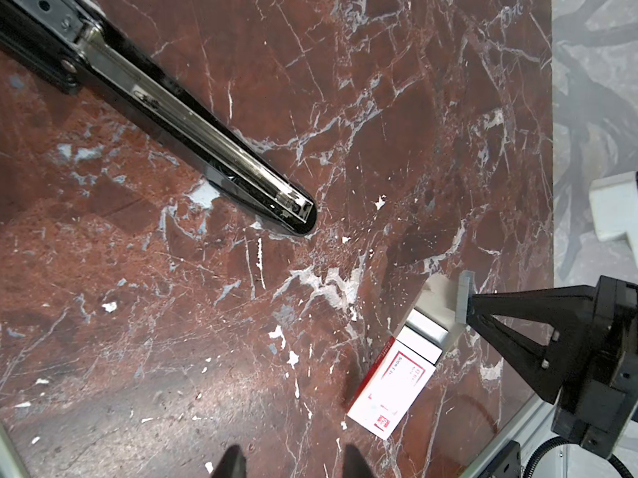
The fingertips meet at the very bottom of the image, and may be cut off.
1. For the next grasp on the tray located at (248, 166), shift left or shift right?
left
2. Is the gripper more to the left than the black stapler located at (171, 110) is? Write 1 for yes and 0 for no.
0
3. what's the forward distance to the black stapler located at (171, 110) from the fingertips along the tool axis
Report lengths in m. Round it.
0.13 m
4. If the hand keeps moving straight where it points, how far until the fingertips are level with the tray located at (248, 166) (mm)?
139 mm
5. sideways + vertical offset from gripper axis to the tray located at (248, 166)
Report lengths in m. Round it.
left 0.02 m; up 0.04 m
